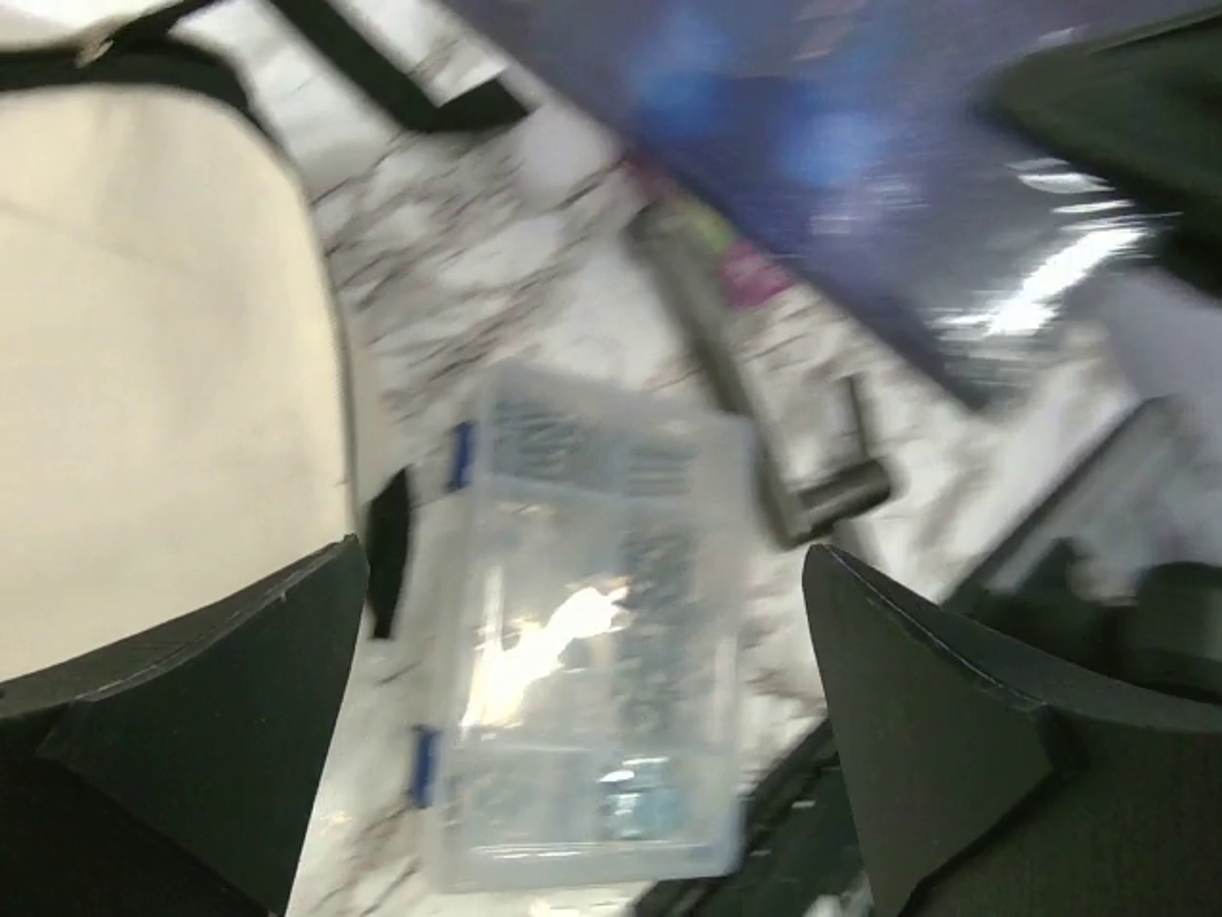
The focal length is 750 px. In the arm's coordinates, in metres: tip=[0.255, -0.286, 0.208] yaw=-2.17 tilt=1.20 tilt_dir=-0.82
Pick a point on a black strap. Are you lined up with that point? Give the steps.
Black strap: at (482, 109)
Where the gripper would land if it went straight down: (394, 617)
Offset right in the image ≈ 0.023 m
Offset up in the image ≈ 0.246 m
Image right, in the arm's axes = (cos(yaw), sin(yaw)) = (cos(-2.17), sin(-2.17)) = (-0.564, -0.826)
Image up, in the arm's axes = (-sin(yaw), cos(yaw)) = (0.826, -0.564)
Move = offset right × image right + offset up × image up = 0.023 × (-0.564, -0.826) + 0.246 × (0.826, -0.564) = (0.190, -0.158) m
Goal = tip + move = (0.255, -0.286) + (0.190, -0.158) = (0.445, -0.444) m
Distance to move = √(0.190² + (-0.158)²) = 0.247 m
Lined up (within 0.02 m)? 0.247 ≥ 0.02, so no
